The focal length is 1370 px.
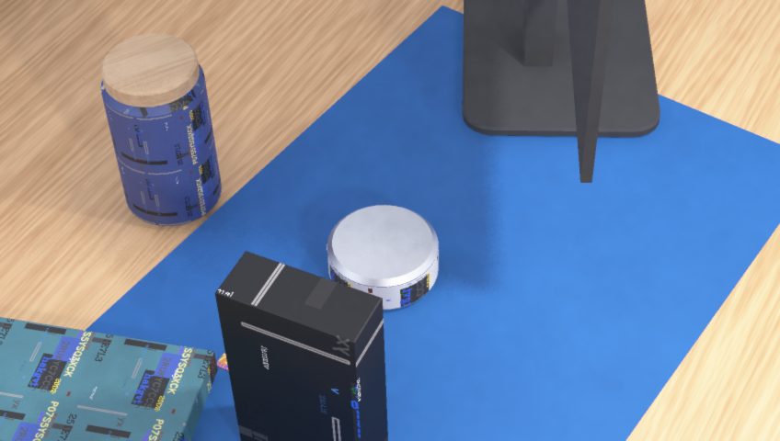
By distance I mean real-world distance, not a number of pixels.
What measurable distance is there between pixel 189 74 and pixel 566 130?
0.33 metres

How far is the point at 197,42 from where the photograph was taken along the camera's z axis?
4.169 feet

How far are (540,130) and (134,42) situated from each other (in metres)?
0.35

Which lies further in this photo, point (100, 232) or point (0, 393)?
point (100, 232)

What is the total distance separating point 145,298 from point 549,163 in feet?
1.16

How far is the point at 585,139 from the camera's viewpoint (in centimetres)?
91.6

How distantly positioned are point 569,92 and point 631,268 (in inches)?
7.90

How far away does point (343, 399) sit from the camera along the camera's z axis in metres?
0.86

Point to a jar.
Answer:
(161, 129)

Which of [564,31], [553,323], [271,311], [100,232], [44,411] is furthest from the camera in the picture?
[564,31]

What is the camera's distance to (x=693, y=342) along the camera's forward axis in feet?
3.32

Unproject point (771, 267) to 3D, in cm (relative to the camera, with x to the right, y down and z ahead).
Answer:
(29.6, 3.7, 106.3)

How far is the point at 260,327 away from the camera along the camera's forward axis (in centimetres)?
84.6

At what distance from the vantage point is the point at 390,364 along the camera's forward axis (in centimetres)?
100.5

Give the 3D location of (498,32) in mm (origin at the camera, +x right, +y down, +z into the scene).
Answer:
(100, -172, 1254)

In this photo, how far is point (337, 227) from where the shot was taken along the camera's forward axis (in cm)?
105.3

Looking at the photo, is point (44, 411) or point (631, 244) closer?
point (44, 411)

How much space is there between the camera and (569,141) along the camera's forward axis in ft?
3.82
